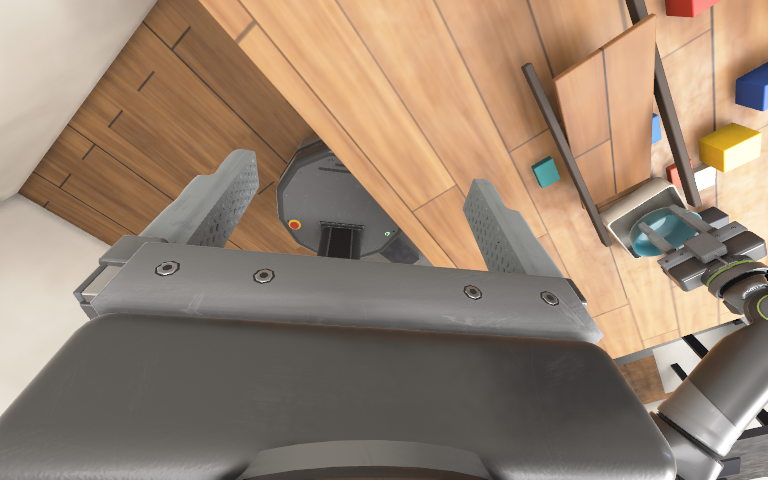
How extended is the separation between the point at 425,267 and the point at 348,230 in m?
1.130

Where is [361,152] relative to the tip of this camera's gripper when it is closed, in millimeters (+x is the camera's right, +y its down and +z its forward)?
(-29, -118, 354)

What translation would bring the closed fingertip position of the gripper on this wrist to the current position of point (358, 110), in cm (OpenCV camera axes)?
(-3.1, -17.1, 31.1)

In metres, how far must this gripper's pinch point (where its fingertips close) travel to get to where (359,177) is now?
0.393

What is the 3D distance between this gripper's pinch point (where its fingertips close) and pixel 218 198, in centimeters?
7.3

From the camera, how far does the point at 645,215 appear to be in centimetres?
58.8

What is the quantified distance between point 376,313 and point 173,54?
1.395 meters

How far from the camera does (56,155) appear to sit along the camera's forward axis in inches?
49.54

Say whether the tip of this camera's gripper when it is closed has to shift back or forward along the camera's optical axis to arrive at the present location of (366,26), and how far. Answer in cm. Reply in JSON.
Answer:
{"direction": "forward", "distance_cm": 24.5}

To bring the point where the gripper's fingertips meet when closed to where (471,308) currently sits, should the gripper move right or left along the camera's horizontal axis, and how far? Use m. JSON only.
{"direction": "right", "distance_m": 0.030}

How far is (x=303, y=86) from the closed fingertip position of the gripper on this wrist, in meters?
0.364

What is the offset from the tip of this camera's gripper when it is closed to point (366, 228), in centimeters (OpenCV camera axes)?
(-6.2, -1.6, 107.3)

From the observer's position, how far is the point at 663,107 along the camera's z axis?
0.400m

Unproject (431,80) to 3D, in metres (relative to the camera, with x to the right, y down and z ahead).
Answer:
(0.070, -0.236, 0.450)

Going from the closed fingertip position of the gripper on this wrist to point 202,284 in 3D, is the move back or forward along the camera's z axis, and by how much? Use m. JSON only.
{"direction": "back", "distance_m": 0.095}

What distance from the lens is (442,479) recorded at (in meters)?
0.039

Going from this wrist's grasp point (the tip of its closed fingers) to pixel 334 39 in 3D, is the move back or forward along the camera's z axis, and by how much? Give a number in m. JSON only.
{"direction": "forward", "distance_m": 0.252}

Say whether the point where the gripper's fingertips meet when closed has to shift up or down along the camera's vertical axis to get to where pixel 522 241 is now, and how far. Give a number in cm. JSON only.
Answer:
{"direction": "down", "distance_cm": 3.1}

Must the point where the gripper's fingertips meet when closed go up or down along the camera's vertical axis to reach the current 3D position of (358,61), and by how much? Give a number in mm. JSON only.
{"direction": "up", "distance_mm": 222}

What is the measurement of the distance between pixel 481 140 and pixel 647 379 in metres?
3.461
